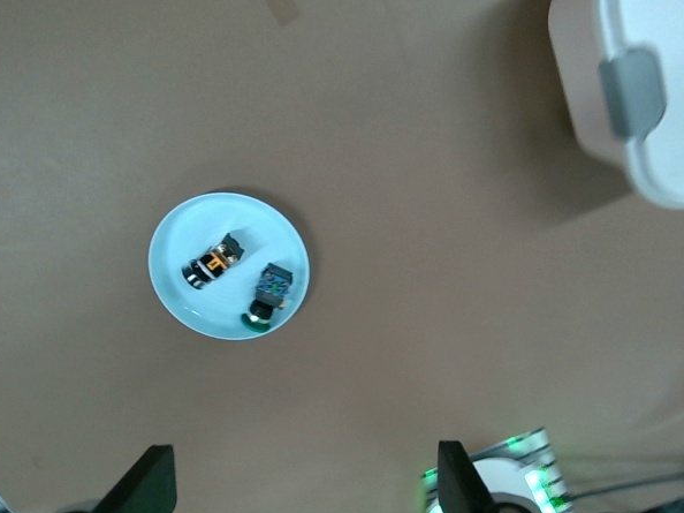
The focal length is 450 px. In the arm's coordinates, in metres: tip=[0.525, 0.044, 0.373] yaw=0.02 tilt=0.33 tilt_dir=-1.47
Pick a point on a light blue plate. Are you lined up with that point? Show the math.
Light blue plate: pixel (194, 227)
Spot straight below the gripper: (316, 200)
Offset right in the image ≈ -0.143 m
Offset up in the image ≈ -0.025 m
Image right, in the arm's axes = (cos(yaw), sin(yaw)) = (cos(0.02), sin(0.02)) = (1.000, 0.020)
Image up, in the arm's axes = (-sin(yaw), cos(yaw)) = (-0.020, 1.000)
Move = offset right × image right + offset up × image up = -0.143 × (1.000, 0.020) + (-0.025) × (-0.020, 1.000) = (-0.142, -0.028) m
New position = tip + move = (0.525, 0.044) + (-0.142, -0.028) = (0.383, 0.016) m
Distance to move = √((-0.142)² + (-0.028)²) = 0.145 m
Lined up (within 0.02 m)? 0.145 ≥ 0.02, so no
